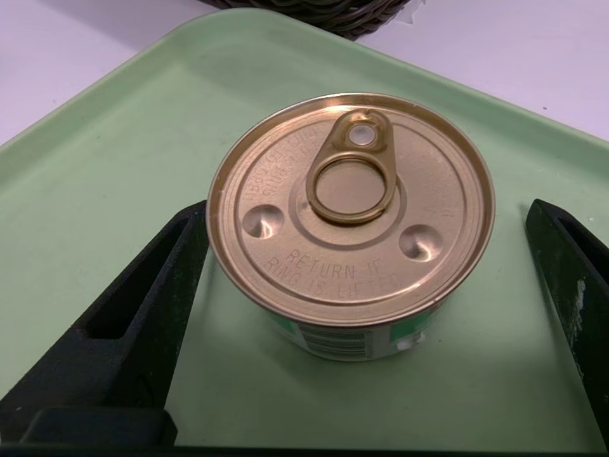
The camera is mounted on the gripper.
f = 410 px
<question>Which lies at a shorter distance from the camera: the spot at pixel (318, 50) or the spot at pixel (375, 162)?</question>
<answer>spot at pixel (375, 162)</answer>
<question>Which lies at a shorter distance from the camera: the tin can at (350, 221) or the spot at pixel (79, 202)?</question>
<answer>tin can at (350, 221)</answer>
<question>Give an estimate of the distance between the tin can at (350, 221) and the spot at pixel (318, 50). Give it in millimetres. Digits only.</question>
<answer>113</answer>
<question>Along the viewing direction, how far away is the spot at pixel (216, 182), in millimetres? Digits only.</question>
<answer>105</answer>
